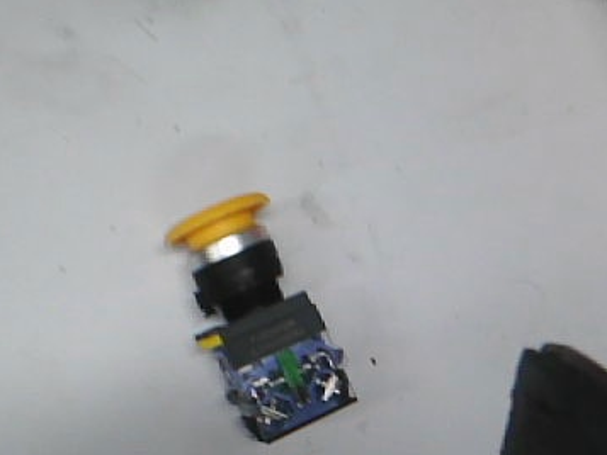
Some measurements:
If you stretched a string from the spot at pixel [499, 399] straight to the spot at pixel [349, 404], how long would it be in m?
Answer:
0.054
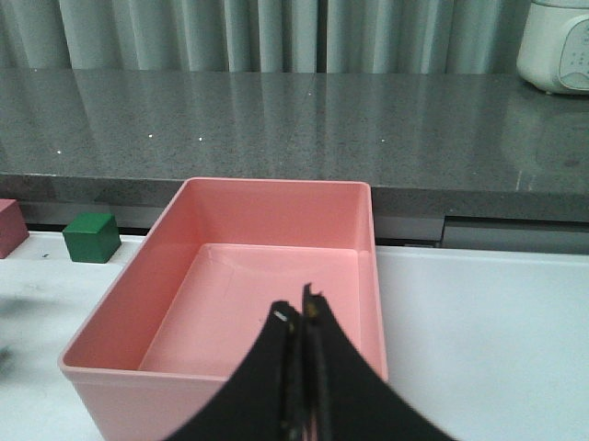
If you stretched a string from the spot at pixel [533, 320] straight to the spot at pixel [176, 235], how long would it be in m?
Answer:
0.417
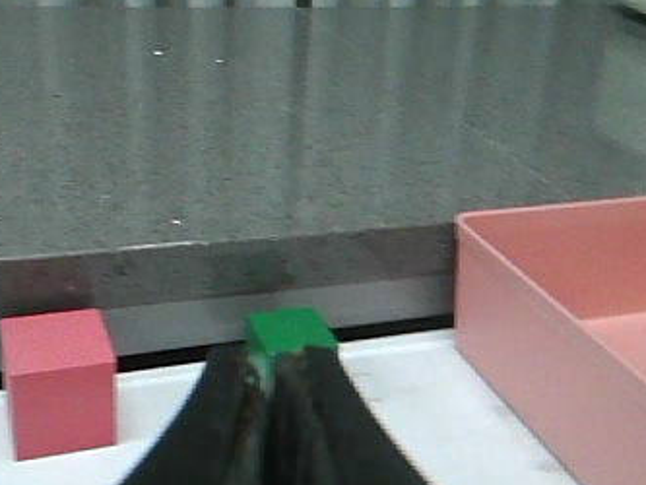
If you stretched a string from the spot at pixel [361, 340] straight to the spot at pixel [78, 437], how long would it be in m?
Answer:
0.228
